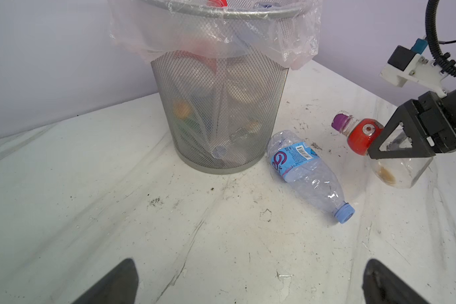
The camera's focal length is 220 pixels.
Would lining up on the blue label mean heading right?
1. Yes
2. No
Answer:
1.
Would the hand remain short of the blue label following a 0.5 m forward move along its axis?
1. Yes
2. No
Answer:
2.
